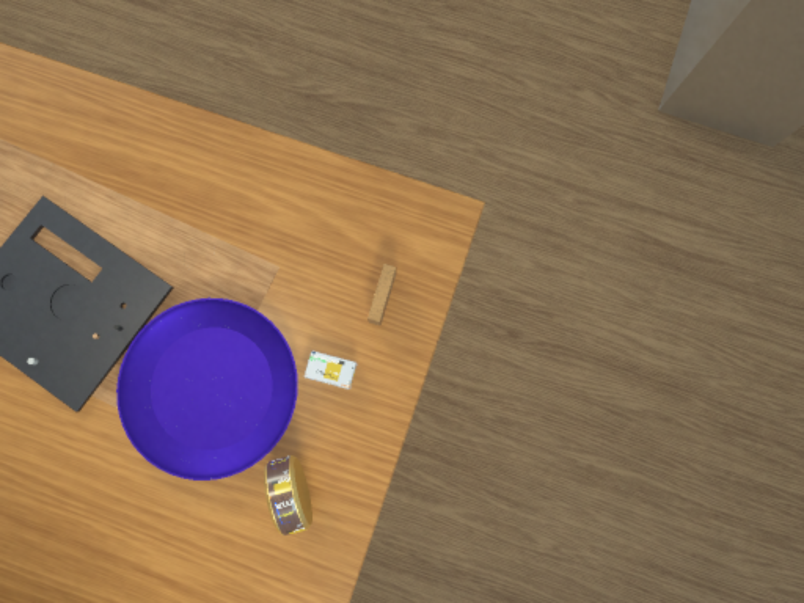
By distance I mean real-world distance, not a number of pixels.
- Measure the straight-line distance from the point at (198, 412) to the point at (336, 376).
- ~7.0 inches
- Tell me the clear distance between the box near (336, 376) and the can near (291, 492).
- ~3.6 inches
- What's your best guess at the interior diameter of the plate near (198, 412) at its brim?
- ~8.4 inches
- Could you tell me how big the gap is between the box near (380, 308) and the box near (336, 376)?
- ~2.1 inches
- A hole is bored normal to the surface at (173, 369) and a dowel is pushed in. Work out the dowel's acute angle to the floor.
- ~90 deg
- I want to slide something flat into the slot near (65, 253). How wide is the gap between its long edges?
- ~0.9 inches
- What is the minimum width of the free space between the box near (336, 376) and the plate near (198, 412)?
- ~0.3 inches
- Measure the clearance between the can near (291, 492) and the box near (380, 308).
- ~7.2 inches
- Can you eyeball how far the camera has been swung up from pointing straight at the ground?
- ~10 deg
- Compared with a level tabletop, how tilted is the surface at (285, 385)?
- ~28 deg
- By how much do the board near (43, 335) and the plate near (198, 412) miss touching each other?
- ~0.7 inches
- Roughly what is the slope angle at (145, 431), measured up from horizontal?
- ~27 deg
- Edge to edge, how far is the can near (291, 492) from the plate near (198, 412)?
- ~0.5 inches
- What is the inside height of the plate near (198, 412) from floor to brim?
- ~0.7 inches
